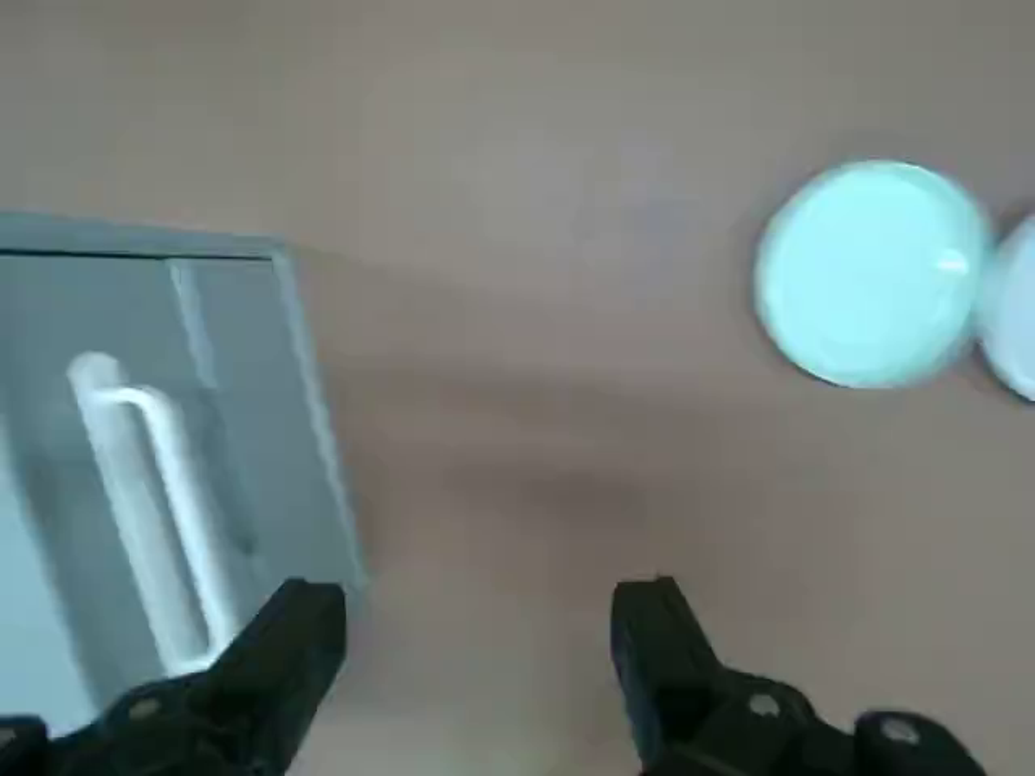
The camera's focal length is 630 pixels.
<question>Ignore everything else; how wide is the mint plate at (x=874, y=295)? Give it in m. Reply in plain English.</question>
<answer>For the mint plate at (x=874, y=295), the width is 0.187 m.</answer>
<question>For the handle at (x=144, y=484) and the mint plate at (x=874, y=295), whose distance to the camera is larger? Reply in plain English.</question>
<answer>Between the handle at (x=144, y=484) and the mint plate at (x=874, y=295), the one lying at greater depth is the mint plate.</answer>
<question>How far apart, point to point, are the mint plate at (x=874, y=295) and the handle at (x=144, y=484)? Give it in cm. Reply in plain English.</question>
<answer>From the mint plate at (x=874, y=295) to the handle at (x=144, y=484) it is 56.6 cm.</answer>
